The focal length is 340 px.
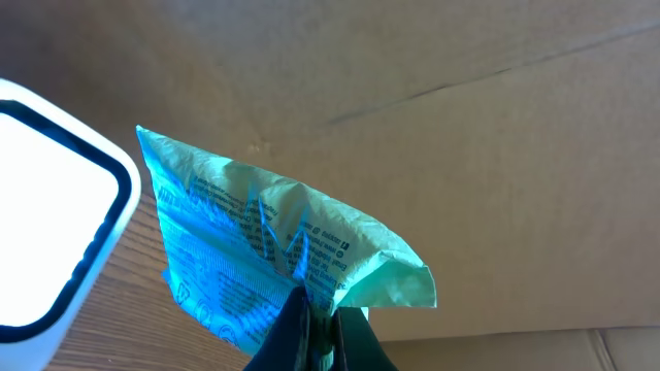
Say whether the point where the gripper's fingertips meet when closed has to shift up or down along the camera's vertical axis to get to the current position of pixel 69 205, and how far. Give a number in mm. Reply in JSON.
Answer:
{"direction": "up", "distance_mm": 25}

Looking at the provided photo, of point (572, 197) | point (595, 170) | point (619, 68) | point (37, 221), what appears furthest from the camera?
point (572, 197)

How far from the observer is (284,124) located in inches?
9.27

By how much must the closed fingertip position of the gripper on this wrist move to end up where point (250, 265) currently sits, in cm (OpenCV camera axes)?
(-2.4, -1.0, 0.9)

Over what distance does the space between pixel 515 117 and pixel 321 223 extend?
0.657 feet

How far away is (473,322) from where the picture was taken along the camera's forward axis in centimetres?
61.3

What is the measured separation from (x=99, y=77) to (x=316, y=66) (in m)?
0.134

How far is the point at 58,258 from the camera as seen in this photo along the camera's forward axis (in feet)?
0.464

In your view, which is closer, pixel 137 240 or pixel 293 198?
pixel 293 198

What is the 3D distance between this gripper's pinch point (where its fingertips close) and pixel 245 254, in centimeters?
3.0

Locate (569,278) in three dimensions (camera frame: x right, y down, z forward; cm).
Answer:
(32.6, 12.7, 44.5)

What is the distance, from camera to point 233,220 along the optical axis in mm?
102

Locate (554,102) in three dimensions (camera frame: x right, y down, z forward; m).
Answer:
(0.151, -0.054, 0.220)

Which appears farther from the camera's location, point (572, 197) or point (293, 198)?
point (572, 197)

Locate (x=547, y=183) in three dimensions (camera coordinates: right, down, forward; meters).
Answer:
(0.190, 0.000, 0.287)

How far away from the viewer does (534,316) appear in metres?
0.584

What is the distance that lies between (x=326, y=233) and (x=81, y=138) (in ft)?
0.433

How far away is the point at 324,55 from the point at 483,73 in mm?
98

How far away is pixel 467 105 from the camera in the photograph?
0.223 metres

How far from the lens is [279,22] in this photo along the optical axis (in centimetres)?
17.9

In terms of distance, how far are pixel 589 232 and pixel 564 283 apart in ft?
0.500

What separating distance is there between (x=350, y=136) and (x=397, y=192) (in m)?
0.081

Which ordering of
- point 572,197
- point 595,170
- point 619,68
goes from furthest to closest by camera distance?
point 572,197 > point 595,170 > point 619,68

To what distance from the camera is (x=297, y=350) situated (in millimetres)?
61

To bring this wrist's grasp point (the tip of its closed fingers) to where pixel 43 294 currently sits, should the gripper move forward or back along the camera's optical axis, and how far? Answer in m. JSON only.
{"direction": "forward", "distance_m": 0.042}

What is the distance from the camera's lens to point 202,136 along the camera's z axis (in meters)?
0.245

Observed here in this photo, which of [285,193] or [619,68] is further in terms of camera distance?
[619,68]
